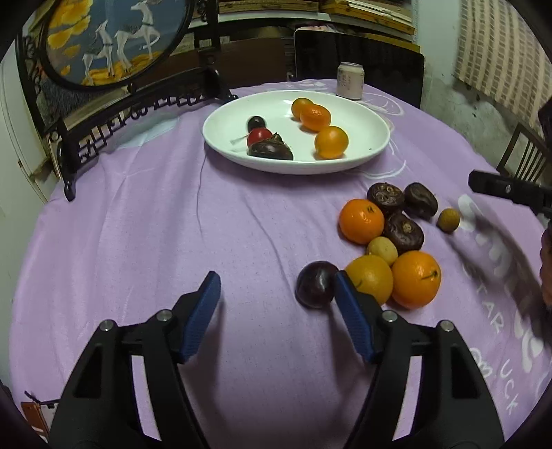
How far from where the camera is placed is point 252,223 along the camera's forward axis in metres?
0.182

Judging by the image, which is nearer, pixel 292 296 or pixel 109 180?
pixel 292 296

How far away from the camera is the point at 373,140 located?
25.0 centimetres

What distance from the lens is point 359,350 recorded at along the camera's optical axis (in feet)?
0.228

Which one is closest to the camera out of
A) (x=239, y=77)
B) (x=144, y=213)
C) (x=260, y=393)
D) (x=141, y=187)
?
(x=260, y=393)

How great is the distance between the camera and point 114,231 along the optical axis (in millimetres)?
179

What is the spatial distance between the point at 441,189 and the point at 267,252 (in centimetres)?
22.8

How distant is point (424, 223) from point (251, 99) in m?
0.325

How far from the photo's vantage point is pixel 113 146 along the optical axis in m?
0.329

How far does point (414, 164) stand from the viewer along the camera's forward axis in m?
0.240

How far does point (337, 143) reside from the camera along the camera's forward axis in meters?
0.215

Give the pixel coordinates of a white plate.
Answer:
(376,138)

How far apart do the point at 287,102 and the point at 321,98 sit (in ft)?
0.207

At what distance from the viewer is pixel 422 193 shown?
0.175 m

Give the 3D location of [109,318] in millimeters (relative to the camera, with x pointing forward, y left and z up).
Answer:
(119, 137, -82)

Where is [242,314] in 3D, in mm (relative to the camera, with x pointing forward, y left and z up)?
(131, 22, -63)

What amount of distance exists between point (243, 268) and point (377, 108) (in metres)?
0.442

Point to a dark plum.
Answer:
(316, 285)

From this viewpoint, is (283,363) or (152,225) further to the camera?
(152,225)
